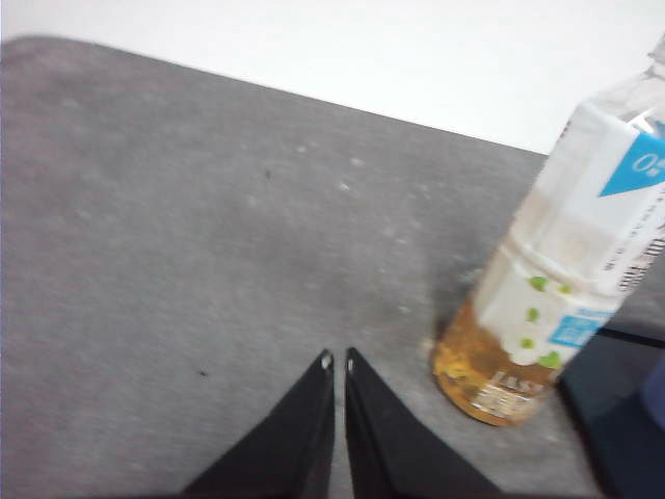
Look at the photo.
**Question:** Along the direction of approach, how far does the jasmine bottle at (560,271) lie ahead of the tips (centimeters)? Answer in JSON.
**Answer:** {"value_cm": 9.1}

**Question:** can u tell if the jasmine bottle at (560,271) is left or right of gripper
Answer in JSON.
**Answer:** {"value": "right"}

